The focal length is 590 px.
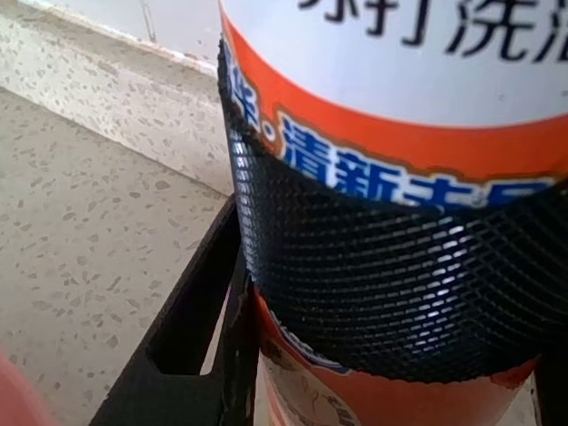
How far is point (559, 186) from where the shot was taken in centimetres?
6.0

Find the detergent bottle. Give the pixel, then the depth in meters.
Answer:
(441,166), 0.059 meters

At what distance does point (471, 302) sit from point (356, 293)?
0.01 metres

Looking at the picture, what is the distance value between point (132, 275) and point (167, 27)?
90 millimetres

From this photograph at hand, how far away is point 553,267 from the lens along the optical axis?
70 mm

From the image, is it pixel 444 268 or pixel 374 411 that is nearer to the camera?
pixel 444 268

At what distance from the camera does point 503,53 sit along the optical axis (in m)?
0.05

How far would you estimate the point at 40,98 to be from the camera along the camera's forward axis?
277mm

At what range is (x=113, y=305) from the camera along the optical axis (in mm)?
204

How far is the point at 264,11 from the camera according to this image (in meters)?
0.06

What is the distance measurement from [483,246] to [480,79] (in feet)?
0.07

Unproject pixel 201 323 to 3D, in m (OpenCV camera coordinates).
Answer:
(-0.013, 0.018, 0.098)

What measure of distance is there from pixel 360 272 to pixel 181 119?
16.2 centimetres

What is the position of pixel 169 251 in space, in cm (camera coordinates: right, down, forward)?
(-4.1, 1.4, 22.1)

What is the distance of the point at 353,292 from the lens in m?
0.08

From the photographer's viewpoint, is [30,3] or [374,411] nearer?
[374,411]

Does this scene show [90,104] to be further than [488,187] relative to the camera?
Yes

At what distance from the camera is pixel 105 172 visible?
0.817 ft
